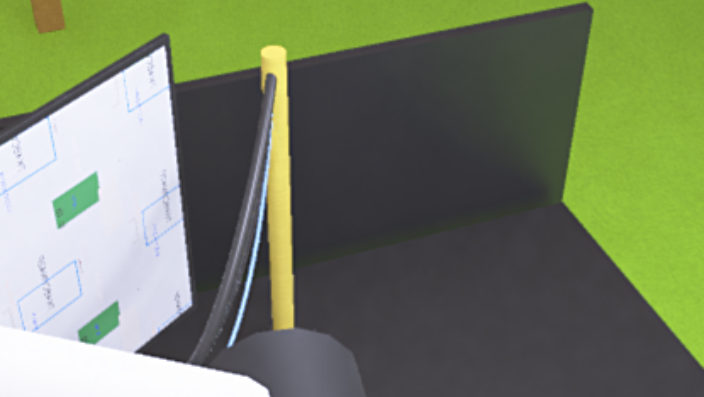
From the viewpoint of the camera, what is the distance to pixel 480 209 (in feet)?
5.552

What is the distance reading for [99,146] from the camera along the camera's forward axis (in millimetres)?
1131

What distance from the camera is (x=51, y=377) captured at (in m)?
0.576

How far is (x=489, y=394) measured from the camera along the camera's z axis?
4.667 ft

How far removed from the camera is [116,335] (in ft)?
4.155

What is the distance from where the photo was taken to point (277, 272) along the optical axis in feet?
4.475

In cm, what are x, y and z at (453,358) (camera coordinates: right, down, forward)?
(12.6, 19.9, 146.9)

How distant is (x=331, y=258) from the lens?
163.9cm

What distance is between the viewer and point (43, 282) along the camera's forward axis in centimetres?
113.6

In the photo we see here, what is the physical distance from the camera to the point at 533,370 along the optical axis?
1.454 metres
